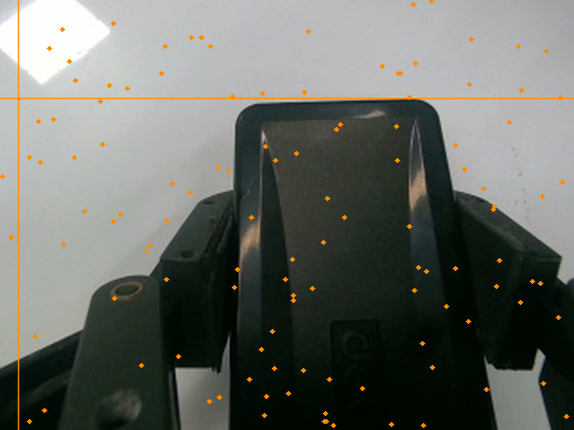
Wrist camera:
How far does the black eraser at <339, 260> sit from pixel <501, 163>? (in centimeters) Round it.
8 centimeters

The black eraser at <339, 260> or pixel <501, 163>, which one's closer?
the black eraser at <339, 260>

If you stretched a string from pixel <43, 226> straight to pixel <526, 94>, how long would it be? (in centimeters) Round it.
16 centimeters

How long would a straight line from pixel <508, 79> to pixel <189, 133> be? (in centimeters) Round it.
11 centimeters

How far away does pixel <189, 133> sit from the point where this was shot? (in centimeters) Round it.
13 centimeters

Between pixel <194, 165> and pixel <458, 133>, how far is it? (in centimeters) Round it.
9 centimeters

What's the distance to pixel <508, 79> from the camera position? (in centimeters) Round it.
13 centimeters

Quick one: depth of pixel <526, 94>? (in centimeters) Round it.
13 centimeters

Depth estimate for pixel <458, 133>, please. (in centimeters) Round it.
12 centimeters

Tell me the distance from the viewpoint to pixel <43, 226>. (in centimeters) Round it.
12 centimeters

